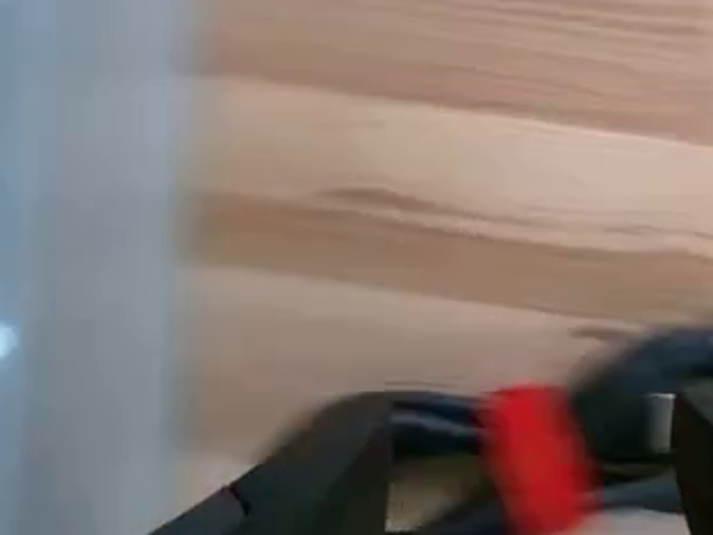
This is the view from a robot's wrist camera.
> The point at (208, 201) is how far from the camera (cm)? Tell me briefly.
About 18 cm from the camera.
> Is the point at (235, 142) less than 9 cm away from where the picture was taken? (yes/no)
no
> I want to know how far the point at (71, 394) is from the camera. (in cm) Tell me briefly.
18 cm or so.
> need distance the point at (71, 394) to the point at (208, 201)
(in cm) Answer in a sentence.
The distance is about 6 cm.
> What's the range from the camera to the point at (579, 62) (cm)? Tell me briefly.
Looks like 18 cm.
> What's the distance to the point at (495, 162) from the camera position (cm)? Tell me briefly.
About 18 cm from the camera.
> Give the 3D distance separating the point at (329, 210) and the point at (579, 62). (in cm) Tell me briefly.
Close to 7 cm.
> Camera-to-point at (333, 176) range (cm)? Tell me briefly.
Depth: 18 cm.
